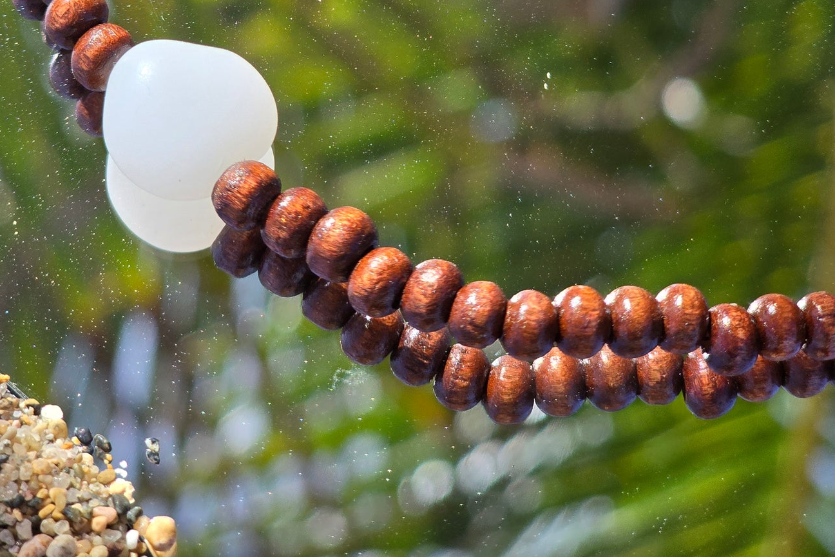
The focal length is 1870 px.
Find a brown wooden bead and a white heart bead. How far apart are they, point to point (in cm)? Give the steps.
Brown wooden bead: pixel (340, 242), depth ≈ 15.4 cm
White heart bead: pixel (185, 117), depth ≈ 15.8 cm
Offset in the image plane ≈ 1.7 cm
Depth offset = 15.8 - 15.4 = 0.4 cm
Straight-line distance = sqrt(offset in the image plane^2 + depth offset^2) = sqrt(1.7^2 + 0.4^2) = 1.7 cm
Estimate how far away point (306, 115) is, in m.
0.183
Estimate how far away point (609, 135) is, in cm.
18.6
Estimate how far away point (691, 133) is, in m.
0.187
